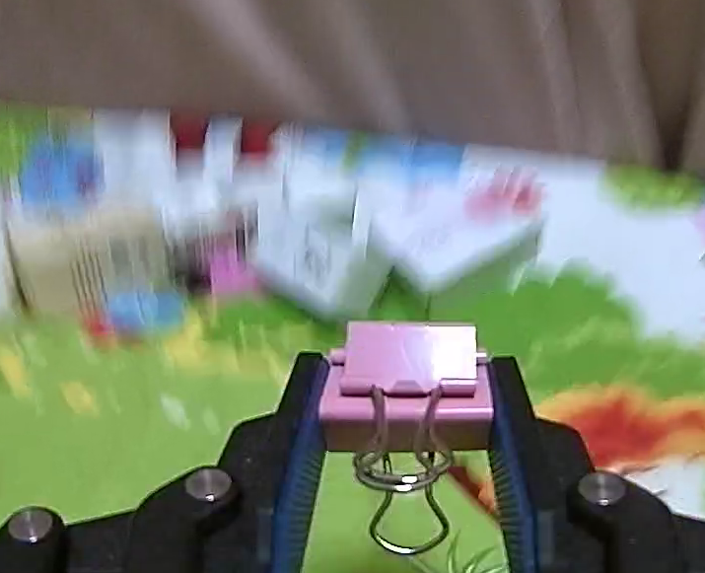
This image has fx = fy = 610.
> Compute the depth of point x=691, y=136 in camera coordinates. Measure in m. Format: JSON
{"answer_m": 0.381}
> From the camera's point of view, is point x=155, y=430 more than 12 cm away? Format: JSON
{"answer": true}
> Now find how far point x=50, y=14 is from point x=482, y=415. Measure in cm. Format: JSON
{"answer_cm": 50.2}
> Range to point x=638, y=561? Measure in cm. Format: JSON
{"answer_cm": 6.2}
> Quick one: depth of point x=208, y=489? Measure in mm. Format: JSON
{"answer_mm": 81}
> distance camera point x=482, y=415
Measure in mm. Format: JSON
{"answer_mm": 107}
